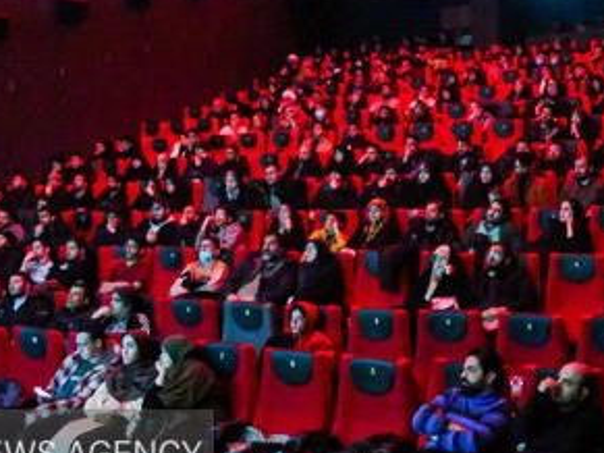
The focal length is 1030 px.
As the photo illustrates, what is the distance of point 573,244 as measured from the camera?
5566 millimetres

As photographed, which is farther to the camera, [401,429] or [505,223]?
[505,223]

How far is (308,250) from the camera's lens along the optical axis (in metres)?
6.01

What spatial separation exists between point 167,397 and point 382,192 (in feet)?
10.5

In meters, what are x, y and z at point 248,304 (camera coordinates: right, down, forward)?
(-0.27, 0.40, 5.31)

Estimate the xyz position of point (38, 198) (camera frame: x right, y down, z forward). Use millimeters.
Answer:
(-2349, -253, 9458)

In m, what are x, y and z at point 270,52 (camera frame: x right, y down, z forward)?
(-0.45, -2.54, 15.09)

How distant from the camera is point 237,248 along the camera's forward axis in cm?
669

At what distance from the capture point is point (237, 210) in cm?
751

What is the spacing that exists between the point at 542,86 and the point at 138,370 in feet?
18.4

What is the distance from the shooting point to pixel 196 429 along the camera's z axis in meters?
4.14

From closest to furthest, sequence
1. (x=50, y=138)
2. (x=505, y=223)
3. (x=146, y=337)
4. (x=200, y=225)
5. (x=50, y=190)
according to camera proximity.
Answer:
(x=146, y=337)
(x=505, y=223)
(x=200, y=225)
(x=50, y=190)
(x=50, y=138)

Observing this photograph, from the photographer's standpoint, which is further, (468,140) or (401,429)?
(468,140)

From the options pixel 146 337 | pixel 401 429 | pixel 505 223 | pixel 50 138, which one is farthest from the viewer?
pixel 50 138

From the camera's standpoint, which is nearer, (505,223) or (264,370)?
(264,370)

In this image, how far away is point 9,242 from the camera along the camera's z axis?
7.97m

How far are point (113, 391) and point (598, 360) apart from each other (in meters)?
2.10

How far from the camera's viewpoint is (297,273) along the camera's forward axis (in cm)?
600

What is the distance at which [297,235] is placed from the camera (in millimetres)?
6715

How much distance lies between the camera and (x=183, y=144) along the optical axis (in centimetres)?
998

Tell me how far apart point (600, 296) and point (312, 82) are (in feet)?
26.8

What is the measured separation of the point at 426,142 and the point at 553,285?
3.67 meters

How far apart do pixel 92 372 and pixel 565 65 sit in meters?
7.54
